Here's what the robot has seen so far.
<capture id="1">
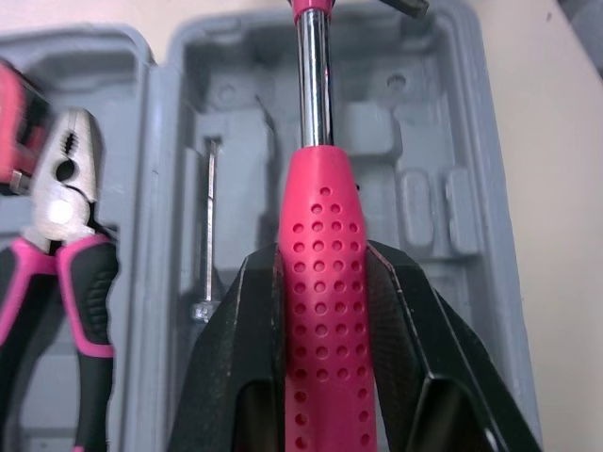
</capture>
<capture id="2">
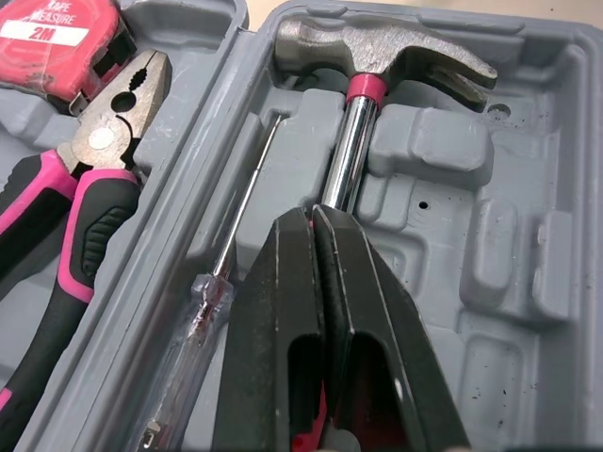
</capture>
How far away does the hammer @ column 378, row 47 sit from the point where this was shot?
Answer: Looks like 12.0 cm.
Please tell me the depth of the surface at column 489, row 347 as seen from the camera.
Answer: Approximately 10.0 cm.
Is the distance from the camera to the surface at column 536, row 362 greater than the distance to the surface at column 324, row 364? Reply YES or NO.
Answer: YES.
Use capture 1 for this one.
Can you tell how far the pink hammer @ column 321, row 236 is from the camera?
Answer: The depth is 8.8 cm.
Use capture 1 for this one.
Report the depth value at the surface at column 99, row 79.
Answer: Roughly 16.2 cm from the viewpoint.
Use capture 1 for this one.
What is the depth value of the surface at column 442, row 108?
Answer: Depth: 14.9 cm.
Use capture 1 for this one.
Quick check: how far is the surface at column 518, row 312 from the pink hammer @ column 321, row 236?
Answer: It comes to 7.7 cm.
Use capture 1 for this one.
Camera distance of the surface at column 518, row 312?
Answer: Around 11.8 cm.
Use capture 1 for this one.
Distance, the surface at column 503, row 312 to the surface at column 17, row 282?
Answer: The distance is about 16.6 cm.
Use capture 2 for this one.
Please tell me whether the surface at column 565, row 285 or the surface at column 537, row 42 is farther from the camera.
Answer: The surface at column 537, row 42 is more distant.
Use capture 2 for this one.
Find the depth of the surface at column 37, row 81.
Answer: About 13.9 cm from the camera.
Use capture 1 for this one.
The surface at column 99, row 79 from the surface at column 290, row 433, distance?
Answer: ~16.3 cm
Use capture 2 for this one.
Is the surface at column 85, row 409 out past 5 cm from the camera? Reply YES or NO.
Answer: YES.
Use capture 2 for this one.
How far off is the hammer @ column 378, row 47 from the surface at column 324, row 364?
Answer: Straight line: 10.3 cm.
